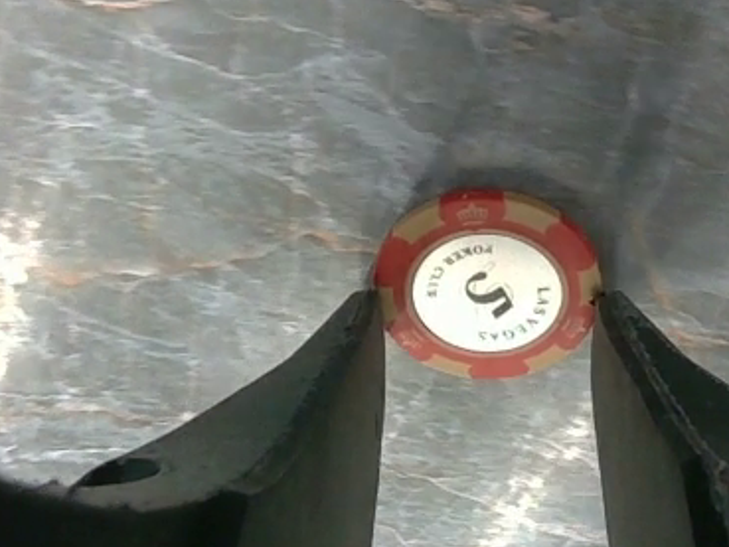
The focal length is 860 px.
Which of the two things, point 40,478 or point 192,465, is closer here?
point 192,465

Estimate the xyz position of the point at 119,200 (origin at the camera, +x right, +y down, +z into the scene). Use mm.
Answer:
(-40, -12, 149)

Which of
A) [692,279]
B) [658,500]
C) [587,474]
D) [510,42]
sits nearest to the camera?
[658,500]

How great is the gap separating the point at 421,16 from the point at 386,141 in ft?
0.07

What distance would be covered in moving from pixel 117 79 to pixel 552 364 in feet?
0.30

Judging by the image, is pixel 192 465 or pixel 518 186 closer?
pixel 192 465

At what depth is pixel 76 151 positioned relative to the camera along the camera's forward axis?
144mm

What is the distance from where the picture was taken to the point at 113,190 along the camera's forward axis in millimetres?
147

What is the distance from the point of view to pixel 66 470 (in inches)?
7.53

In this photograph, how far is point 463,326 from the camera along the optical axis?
5.86 inches

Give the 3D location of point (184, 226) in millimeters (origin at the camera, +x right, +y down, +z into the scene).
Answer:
(-29, -8, 150)

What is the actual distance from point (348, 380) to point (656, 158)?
64 millimetres

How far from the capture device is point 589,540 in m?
0.19

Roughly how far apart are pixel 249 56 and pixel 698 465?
8.9 centimetres

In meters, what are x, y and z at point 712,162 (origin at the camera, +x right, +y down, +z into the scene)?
(0.056, -0.018, 0.131)

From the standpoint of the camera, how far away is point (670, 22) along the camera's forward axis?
0.388ft

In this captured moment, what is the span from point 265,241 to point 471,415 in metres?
0.06

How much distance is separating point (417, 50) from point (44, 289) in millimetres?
81

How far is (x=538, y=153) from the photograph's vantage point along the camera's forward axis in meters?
0.13

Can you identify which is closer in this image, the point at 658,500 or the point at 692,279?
the point at 658,500

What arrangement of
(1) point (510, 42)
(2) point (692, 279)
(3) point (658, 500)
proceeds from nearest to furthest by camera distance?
(3) point (658, 500) < (1) point (510, 42) < (2) point (692, 279)

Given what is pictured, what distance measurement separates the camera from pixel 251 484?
7.3 cm

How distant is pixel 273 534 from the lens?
0.215ft
